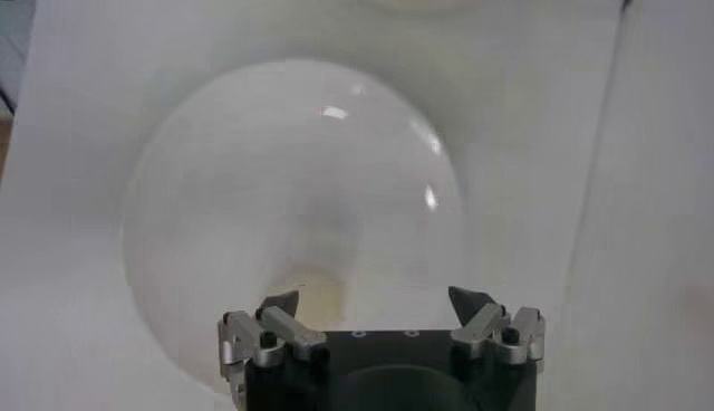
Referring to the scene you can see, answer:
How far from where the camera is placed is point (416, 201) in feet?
1.25

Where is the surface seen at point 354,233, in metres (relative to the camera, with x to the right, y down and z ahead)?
(-0.006, 0.021, 0.367)

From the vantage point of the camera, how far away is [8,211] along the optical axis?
0.28 metres

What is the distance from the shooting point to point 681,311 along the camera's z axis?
0.37 m

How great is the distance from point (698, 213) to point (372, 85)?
0.35 metres

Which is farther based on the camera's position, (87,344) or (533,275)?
(533,275)

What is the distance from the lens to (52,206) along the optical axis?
28.9cm

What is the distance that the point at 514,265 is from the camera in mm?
439

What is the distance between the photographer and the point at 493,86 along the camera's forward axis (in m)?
0.41

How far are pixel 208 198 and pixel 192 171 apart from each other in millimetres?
26

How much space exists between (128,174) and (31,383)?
0.593ft

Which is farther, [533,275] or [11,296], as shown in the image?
[533,275]

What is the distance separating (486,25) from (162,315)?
440mm

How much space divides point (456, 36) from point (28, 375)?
1.637ft

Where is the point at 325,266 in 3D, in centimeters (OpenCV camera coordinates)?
(-3.4, 5.3, 36.0)

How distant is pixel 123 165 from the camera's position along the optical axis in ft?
0.99

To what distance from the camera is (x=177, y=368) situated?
1.029ft

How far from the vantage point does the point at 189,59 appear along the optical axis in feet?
1.03

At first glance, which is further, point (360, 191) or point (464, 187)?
point (464, 187)

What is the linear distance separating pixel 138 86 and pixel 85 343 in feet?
0.71

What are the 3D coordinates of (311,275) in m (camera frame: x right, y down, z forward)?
(-0.046, 0.061, 0.357)
